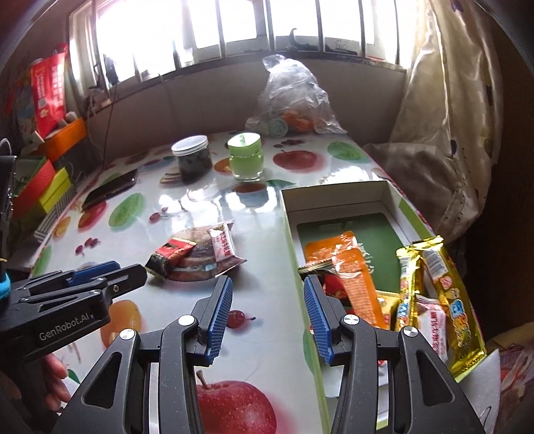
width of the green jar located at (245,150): 5 centimeters
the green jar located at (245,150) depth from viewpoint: 29 centimeters
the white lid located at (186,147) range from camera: 32 centimeters
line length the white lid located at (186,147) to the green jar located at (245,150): 12 centimeters
